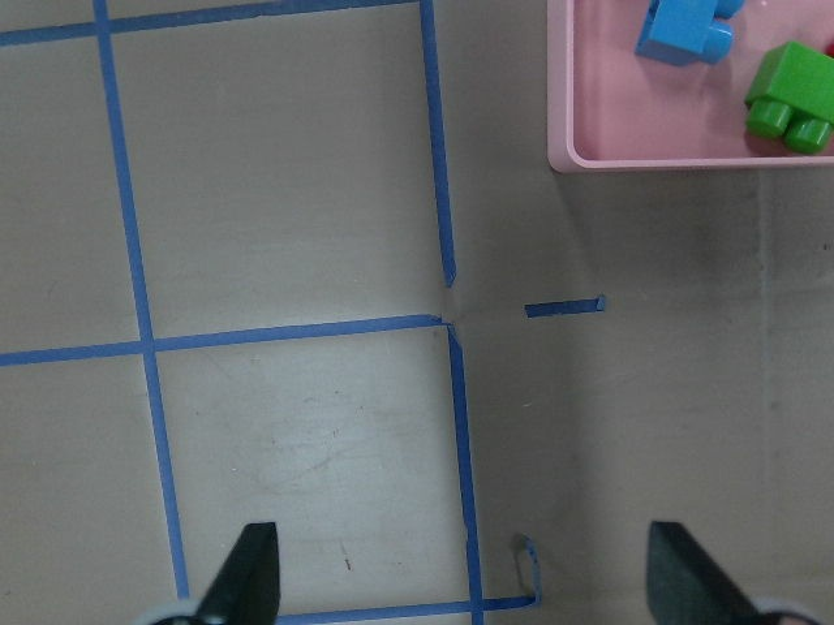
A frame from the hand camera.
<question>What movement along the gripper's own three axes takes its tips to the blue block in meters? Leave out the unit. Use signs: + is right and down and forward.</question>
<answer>[+0.16, -0.22, +0.27]</answer>
